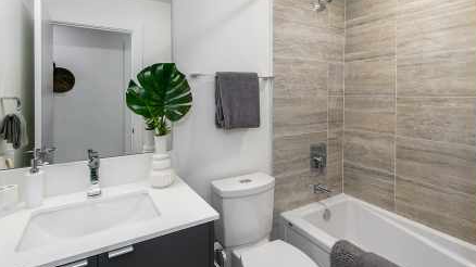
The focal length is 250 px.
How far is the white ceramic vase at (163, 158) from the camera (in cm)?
134.8
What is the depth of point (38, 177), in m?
1.13
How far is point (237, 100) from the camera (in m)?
1.65
